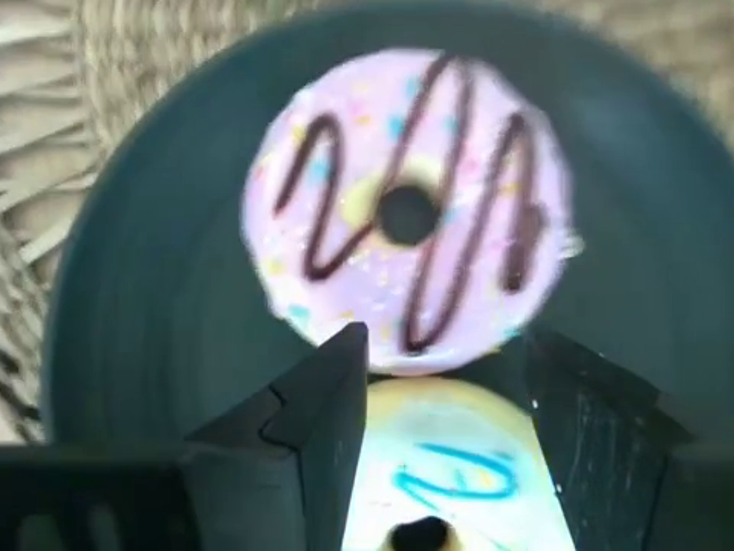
[request] Would the pink donut at pixel column 407, row 210 make it through a 10 cm-wide passage? True or false?
[reply] true
[request] I'd like the distance from the camera to the cream donut at pixel column 438, row 475.
[reply] 11.9 cm
